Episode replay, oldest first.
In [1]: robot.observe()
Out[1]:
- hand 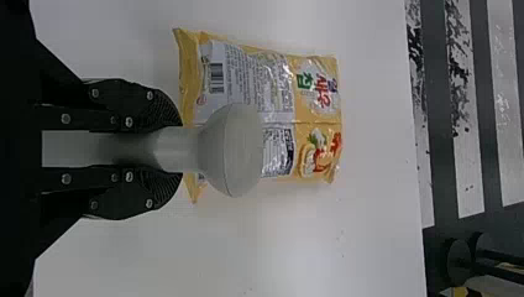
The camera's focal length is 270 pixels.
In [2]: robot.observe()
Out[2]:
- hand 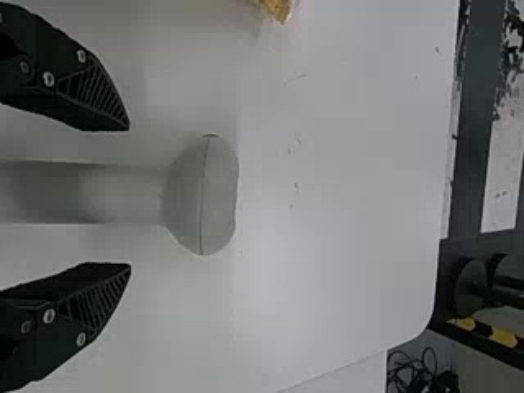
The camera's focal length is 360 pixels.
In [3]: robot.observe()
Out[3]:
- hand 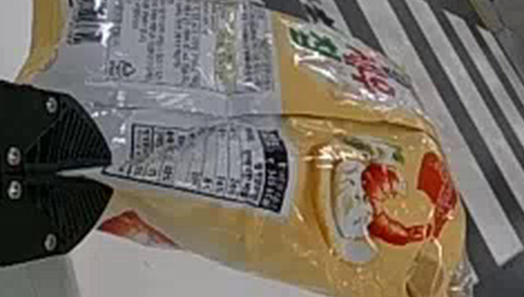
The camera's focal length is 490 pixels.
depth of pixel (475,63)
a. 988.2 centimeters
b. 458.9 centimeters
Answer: b
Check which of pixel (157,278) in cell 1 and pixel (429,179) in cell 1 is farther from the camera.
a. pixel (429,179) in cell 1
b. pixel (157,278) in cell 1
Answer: a
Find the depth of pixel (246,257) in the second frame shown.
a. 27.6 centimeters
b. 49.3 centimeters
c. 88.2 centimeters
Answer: a
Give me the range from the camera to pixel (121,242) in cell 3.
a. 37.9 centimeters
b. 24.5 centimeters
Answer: a
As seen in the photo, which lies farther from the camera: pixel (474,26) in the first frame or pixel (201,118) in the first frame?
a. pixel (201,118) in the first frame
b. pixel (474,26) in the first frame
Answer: b
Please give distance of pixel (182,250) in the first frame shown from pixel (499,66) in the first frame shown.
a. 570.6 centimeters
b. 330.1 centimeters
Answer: b
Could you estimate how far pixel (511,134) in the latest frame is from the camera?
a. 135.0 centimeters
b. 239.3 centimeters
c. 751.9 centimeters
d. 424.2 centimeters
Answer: d
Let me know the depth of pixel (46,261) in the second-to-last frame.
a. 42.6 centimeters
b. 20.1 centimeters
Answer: b
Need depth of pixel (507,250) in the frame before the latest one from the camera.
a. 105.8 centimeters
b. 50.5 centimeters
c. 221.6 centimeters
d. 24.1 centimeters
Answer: c
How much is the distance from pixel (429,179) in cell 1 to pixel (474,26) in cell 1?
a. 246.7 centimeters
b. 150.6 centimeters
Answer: b
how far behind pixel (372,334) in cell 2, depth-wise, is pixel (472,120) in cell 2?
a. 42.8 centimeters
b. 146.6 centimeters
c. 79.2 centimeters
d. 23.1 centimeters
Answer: b
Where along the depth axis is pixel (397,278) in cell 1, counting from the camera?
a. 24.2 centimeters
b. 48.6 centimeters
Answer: b
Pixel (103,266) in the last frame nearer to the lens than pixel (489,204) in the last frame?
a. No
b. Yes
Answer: b
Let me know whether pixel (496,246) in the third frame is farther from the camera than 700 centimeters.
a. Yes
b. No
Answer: b
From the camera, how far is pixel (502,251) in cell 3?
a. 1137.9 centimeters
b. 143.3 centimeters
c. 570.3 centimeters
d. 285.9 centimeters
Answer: d
